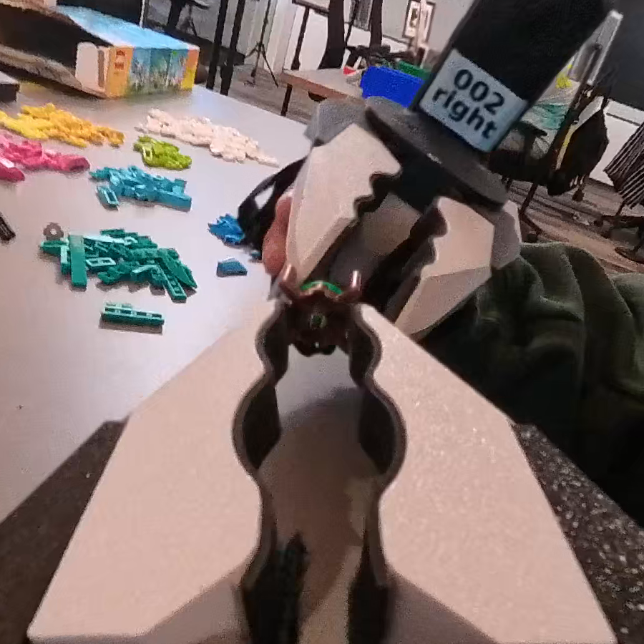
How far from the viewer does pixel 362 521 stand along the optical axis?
0.229 meters

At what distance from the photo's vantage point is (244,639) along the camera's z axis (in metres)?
0.070

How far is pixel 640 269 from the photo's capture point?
4007 mm

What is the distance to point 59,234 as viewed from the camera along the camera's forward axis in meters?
0.358

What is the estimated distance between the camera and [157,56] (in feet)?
2.688

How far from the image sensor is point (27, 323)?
0.281 metres

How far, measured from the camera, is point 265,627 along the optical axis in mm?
173

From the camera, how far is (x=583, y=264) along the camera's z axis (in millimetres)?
328
